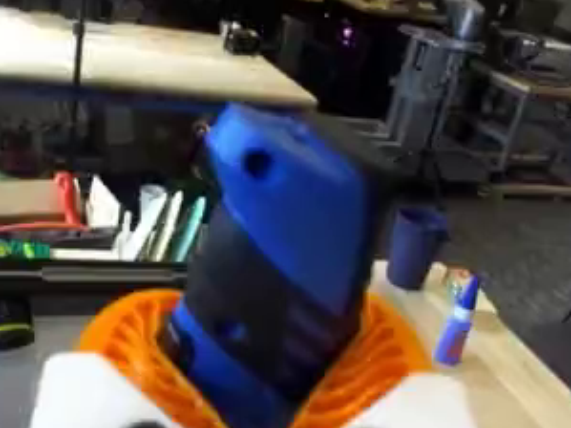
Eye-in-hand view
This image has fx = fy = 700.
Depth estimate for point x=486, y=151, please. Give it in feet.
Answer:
I'd say 15.2 feet.
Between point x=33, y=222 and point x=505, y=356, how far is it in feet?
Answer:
The distance is about 2.5 feet.
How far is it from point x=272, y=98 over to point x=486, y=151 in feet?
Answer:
Roughly 8.6 feet in a straight line.
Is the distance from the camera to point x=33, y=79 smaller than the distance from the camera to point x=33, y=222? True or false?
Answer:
false
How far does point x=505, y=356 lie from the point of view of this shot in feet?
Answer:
Looks like 2.9 feet.
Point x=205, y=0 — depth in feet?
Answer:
I'd estimate 17.7 feet.
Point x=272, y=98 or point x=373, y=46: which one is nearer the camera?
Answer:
Going with point x=272, y=98.
